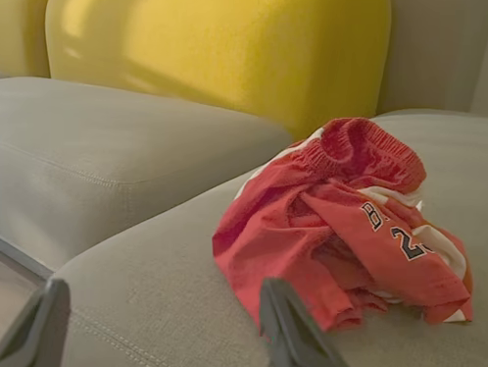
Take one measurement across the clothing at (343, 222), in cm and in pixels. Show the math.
Real size ≈ 17.8 cm
Opposite edges: (214, 231), (424, 218)
Size in the image = √((424 - 214)² + (231 - 218)²) = 210 px
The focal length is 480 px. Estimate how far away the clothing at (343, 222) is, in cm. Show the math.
Depth = focal length × real size / size in the image = 480 × 17.8 / 210 = 40.7 cm
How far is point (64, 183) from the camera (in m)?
0.87
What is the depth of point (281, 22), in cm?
107.3
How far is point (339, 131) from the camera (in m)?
0.41
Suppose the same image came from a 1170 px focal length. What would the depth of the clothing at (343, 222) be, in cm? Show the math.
Depth = focal length × real size / size in the image = 1170 × 17.8 / 210 = 99.2 cm
